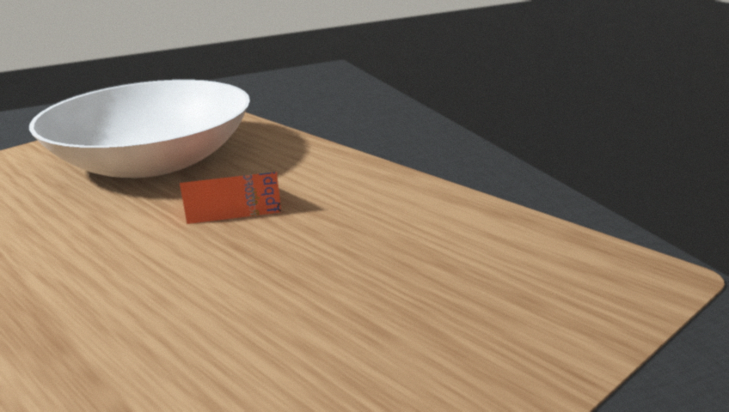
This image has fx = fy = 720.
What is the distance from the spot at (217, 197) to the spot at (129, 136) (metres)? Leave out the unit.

0.20

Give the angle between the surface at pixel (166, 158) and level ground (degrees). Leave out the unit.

51

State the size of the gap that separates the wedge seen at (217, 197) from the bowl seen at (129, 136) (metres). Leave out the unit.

0.03

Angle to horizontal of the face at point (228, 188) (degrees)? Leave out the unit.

90

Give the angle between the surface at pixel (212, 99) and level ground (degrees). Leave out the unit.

56

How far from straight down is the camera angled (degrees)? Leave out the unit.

65

